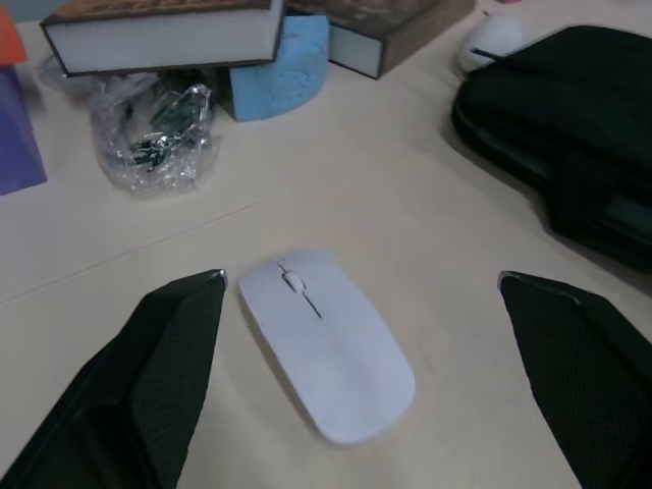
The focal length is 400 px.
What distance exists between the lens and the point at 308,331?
0.21 m

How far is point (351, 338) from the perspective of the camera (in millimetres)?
210

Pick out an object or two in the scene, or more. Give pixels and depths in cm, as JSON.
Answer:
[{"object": "mouse", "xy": [326, 359], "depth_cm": 20.4}]

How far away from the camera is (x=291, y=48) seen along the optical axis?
1.129 ft

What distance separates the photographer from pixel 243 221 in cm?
27.7

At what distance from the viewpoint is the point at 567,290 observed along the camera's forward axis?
79 millimetres

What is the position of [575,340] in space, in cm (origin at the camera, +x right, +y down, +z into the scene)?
(4.6, 1.8, 7.3)

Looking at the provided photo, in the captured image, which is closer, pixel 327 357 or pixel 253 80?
pixel 327 357

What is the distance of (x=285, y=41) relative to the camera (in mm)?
341

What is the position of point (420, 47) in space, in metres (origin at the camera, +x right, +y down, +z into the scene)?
(0.109, -0.228, 0.467)

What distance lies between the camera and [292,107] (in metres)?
0.37

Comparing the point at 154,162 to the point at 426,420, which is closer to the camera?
the point at 426,420

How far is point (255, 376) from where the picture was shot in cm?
20.1

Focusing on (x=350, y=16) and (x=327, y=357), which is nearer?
(x=327, y=357)

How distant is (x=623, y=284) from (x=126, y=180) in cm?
34.3

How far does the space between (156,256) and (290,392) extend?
12.7cm

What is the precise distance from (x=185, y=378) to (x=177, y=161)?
0.26 m

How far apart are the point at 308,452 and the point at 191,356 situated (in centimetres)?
12.5
